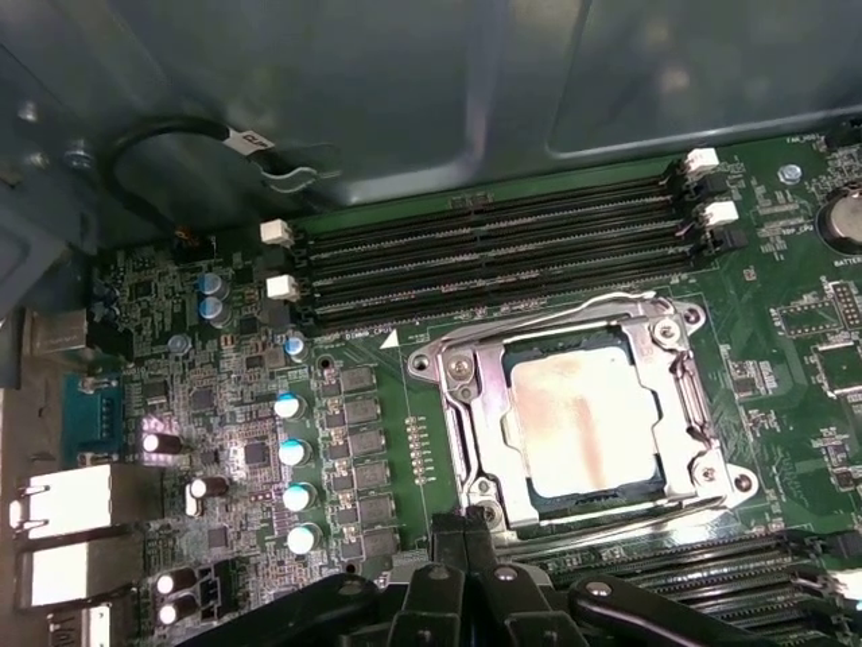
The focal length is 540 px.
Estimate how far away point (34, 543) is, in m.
0.14
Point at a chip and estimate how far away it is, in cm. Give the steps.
Position in the image: (354, 378)
Opposite edges: (341, 382), (373, 376)
Apparent size = √((373 − 341)² + (382 − 376)²) = 33 px
True size ≈ 1.1 cm
Depth = focal length × true size ÷ apparent size = 540 × 1.1 ÷ 33 = 18.0 cm
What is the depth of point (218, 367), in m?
0.18
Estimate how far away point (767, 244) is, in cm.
18.9
